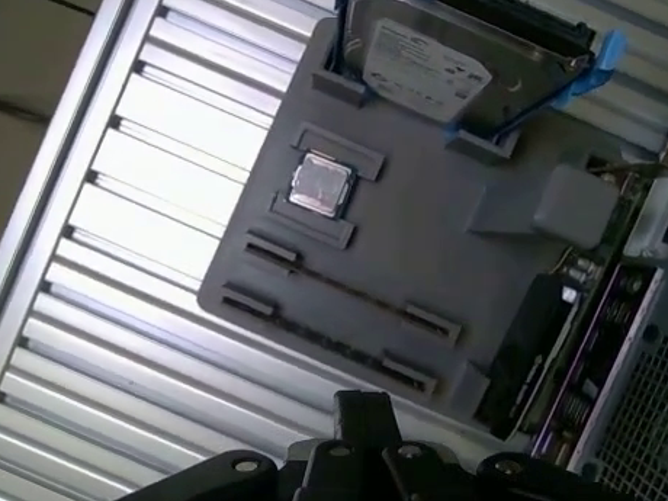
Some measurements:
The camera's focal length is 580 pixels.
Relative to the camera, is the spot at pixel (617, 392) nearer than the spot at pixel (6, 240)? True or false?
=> true
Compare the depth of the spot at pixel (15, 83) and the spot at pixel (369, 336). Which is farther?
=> the spot at pixel (15, 83)
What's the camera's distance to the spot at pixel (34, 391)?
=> 37.8cm
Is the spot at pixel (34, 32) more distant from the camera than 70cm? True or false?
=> true
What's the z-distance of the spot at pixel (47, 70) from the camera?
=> 111.3cm
